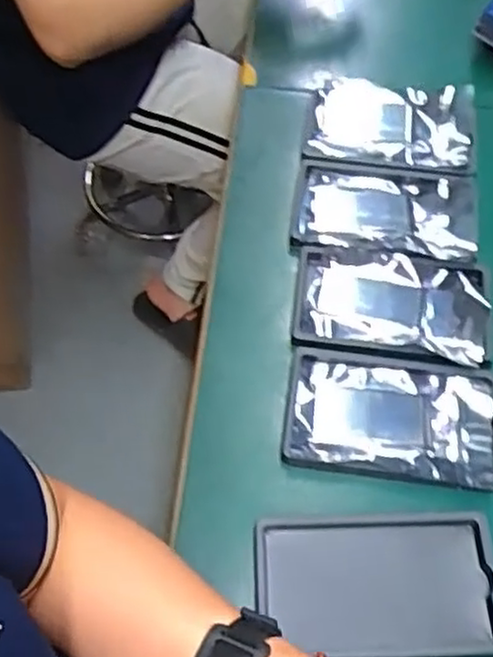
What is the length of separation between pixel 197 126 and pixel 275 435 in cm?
62.0

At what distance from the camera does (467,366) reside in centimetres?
53.4

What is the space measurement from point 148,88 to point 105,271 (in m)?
0.52

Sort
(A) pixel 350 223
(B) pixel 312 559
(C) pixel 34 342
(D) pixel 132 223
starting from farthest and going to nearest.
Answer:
(D) pixel 132 223
(C) pixel 34 342
(A) pixel 350 223
(B) pixel 312 559

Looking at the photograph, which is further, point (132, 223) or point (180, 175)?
point (132, 223)

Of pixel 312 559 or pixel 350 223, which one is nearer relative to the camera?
pixel 312 559

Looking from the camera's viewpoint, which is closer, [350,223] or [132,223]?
[350,223]

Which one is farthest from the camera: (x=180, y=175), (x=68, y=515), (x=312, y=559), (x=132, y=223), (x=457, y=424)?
(x=132, y=223)

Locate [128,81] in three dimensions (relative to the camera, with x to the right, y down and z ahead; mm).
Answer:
(-163, -341, 987)

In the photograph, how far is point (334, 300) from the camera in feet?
1.90

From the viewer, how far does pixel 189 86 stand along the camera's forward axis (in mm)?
991

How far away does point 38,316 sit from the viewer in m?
1.34

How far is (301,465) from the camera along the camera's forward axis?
49.7 centimetres

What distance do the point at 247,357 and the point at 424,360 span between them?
139 mm

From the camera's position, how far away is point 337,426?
1.703 feet

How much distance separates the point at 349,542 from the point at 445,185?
1.075ft

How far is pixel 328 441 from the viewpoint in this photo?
51.3 cm

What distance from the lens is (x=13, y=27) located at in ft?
3.04

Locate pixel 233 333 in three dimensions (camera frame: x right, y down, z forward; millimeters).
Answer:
(-11, 5, 590)

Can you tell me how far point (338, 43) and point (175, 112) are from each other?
0.928 ft

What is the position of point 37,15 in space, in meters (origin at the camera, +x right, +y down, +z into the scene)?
(-0.218, -0.326, 0.750)

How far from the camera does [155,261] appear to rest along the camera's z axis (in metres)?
1.43

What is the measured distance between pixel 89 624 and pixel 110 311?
98.5cm
